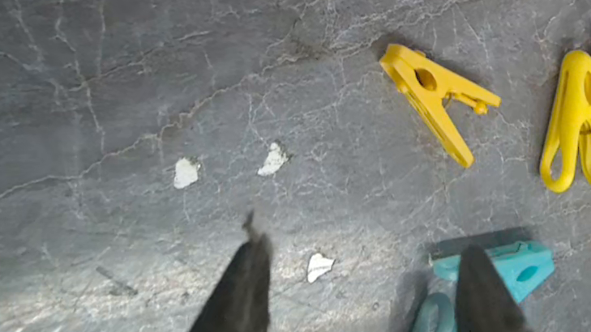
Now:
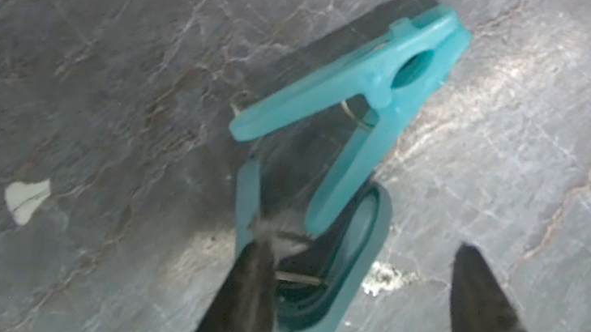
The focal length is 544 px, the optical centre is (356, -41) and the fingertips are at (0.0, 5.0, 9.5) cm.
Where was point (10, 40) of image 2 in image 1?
[352, 169]
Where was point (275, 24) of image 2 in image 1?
[463, 217]
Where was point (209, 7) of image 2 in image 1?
[441, 194]
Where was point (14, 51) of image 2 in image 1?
[351, 176]
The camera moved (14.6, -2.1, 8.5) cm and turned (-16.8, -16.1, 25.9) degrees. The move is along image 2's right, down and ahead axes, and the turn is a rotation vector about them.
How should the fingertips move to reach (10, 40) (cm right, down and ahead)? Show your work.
Match in image 1: (352, 169)
Lens distortion: small
With the camera's turn undone = (352, 169) rotated by (16.8, 16.1, -25.9) degrees = (558, -42)
Disparity in x = 558 - 10 = 548 px
Pixels from centre = 558 - 356 = 202 px
Depth = (focal length × move right - pixels from centre × move ahead) / disparity = (544 × 14.6 - 202 × 8.5) / 548 = (7942.4 - 1717) / 548 = 6225.4 / 548 = 11.4 cm
Right of the camera = (x - centre x) × depth / focal length = (10 - 356) × 11.4 / 544 = -7.3 cm
Down from the camera = (y - centre y) × depth / focal length = (40 - (-41)) × 11.4 / 544 = 1.7 cm
From the fingertips = (right, down, depth) - fingertips = (-7.3, 1.7, 11.4) - (0.0, 5.0, 9.5) = (-7.3, -3.3, 1.9) cm
Between the fingers? no
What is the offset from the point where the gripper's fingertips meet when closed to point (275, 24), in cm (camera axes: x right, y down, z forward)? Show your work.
Match in image 1: (463, 217)
Lens distortion: small
With the camera's turn undone = (463, 217) rotated by (16.8, 16.1, -25.9) degrees = (691, -44)
Disparity in x = 691 - 275 = 416 px
Pixels from centre = 691 - 356 = 335 px
Depth = (focal length × move right - pixels from centre × move ahead) / disparity = (544 × 14.6 - 335 × 8.5) / 416 = (7942.4 - 2847.5) / 416 = 5094.9 / 416 = 12.2 cm
Right of the camera = (x - centre x) × depth / focal length = (275 - 356) × 12.2 / 544 = -1.8 cm
Down from the camera = (y - centre y) × depth / focal length = (24 - (-41)) × 12.2 / 544 = 1.5 cm
From the fingertips = (right, down, depth) - fingertips = (-1.8, 1.5, 12.2) - (0.0, 5.0, 9.5) = (-1.8, -3.5, 2.7) cm
Between the fingers? no
